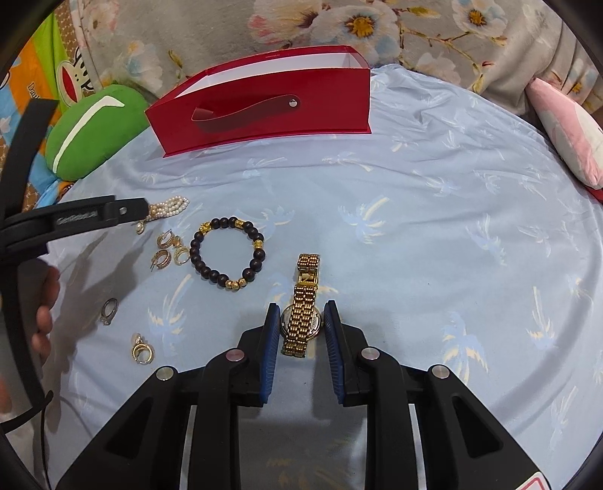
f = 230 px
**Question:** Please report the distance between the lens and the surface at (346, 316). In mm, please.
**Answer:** 125 millimetres

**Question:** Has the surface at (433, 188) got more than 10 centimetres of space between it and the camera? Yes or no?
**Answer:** yes

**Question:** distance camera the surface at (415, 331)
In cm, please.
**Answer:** 11.4 centimetres

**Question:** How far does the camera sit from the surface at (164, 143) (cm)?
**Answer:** 29.8 centimetres

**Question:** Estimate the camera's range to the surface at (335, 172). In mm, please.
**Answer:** 213 millimetres

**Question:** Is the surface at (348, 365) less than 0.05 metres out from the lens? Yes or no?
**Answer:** no

